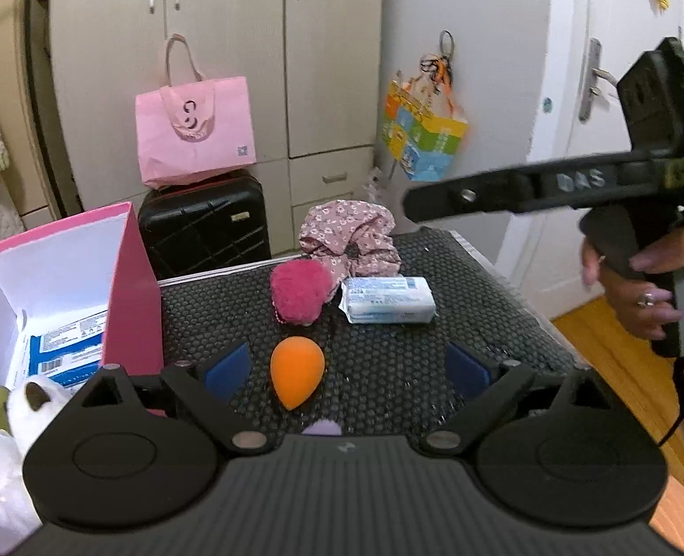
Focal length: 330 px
Relative to the camera, the spot at 316,426 sits at a depth of 8.0in.
The photo places the spot at 419,166 at a depth of 32.2in.
From the lens, the spot at 516,177 is about 4.2in away.
Judging by eye, the spot at 555,341 is 11.3in from the camera.
